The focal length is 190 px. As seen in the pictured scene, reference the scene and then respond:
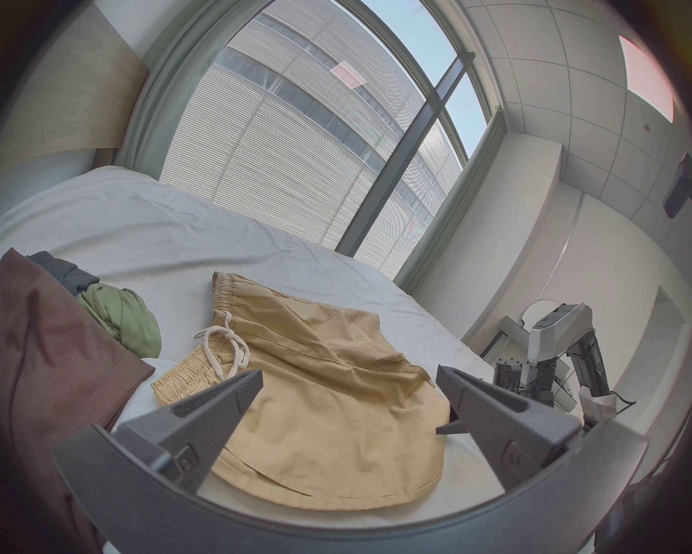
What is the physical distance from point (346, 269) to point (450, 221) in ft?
4.94

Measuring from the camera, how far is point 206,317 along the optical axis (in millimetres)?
242

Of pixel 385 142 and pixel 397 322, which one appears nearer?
pixel 397 322

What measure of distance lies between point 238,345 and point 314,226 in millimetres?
1159

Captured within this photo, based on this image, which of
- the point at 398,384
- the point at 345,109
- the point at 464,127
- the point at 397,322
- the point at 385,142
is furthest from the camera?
the point at 464,127

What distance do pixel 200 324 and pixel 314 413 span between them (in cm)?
20.6

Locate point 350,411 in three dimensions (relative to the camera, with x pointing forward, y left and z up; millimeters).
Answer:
(236, -5, -196)

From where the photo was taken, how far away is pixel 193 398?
46mm

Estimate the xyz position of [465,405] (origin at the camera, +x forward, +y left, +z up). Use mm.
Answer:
(63, -53, -56)

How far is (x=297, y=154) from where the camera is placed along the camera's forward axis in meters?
0.96

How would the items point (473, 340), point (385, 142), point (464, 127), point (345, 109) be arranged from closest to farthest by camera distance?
point (345, 109)
point (385, 142)
point (464, 127)
point (473, 340)

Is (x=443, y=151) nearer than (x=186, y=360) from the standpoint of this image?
No

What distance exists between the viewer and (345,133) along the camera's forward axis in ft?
3.43

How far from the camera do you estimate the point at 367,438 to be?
0.685 feet

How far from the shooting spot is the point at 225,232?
1.799 feet

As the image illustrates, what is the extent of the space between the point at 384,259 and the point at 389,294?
82.3 centimetres

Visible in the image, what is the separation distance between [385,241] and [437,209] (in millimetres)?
808

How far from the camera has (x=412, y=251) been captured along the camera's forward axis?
1.90m

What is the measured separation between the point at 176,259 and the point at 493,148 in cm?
296.1

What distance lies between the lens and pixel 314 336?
279 mm

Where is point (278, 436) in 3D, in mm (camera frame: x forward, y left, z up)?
(160, 76, -176)

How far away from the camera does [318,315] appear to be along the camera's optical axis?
14.51 inches

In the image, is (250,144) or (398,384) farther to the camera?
(250,144)
